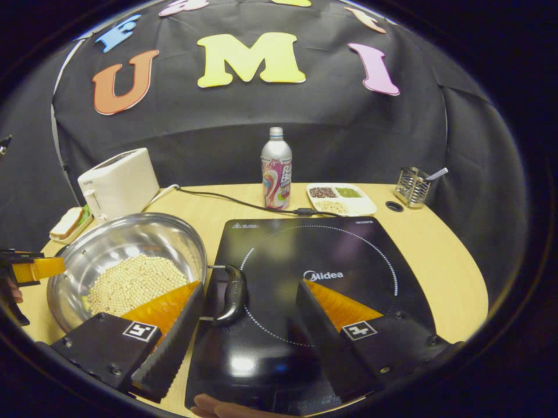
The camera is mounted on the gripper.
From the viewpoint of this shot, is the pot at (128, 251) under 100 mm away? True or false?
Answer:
false
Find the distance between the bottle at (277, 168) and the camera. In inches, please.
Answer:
14.1 in or so.
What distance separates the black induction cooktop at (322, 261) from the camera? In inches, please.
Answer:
Approximately 8.9 in.
